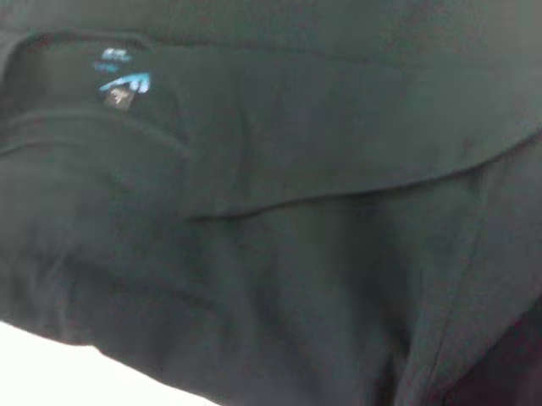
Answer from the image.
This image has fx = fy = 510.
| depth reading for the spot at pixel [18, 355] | 275 millimetres |
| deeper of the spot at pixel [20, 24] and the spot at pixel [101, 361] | The spot at pixel [20, 24] |
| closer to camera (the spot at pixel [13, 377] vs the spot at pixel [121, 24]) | The spot at pixel [13, 377] |
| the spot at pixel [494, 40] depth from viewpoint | 264 millimetres |
